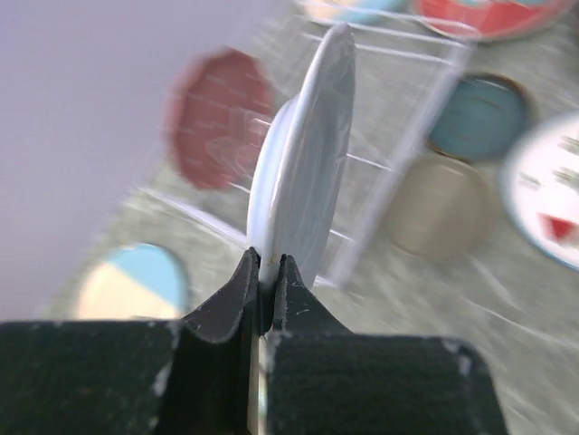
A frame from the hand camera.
The pink dotted plate seen at (222, 92) — real length?
=> 191mm
How wide does the hand have to open to take the speckled plate seen at (487, 113)?
=> 104mm
